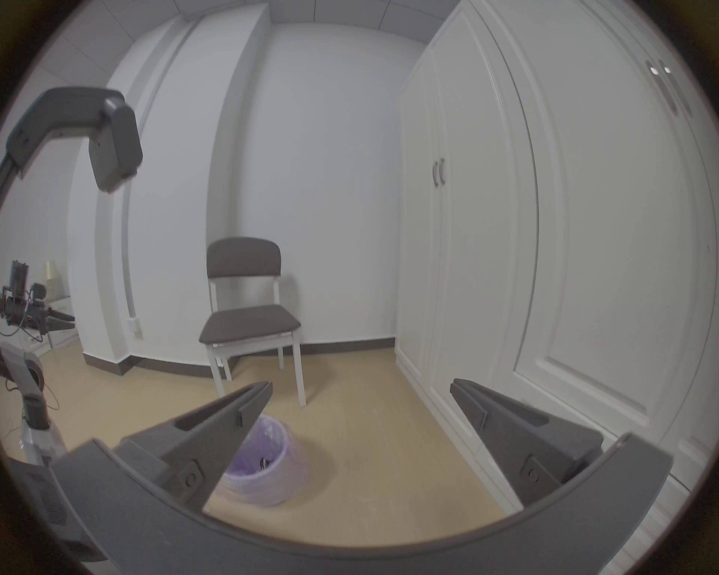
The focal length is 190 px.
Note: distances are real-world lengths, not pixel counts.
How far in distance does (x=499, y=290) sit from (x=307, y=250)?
1.053m

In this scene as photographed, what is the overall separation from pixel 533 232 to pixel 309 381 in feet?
3.830

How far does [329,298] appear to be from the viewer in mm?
1279

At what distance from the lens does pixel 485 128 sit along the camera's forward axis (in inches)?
15.87

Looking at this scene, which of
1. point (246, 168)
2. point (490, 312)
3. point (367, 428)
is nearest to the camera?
point (490, 312)

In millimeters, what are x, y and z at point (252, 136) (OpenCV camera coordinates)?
(-697, -996, 975)

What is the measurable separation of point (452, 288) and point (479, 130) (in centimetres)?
53.5

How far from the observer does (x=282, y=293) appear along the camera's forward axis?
1212mm

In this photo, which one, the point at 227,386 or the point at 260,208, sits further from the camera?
the point at 260,208

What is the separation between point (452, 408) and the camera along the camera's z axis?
0.618 metres

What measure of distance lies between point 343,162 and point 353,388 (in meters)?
1.376

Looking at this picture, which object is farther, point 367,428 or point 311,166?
point 311,166

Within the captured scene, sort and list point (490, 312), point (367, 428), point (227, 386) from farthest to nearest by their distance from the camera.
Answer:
1. point (227, 386)
2. point (367, 428)
3. point (490, 312)

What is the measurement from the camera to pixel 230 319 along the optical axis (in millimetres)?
738

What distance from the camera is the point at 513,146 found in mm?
334

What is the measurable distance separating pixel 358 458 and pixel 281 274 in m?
1.062

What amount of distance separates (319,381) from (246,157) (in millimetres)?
1466

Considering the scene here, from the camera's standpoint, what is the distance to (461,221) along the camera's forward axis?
58.4 centimetres

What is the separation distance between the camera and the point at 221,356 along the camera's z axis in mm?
595

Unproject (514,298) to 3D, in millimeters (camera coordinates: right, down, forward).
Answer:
(384, 25, 401)

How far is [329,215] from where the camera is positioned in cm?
118.2

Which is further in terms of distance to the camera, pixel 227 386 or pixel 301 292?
pixel 301 292

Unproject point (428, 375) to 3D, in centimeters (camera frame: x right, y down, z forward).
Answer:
(31.6, 39.3, 80.2)
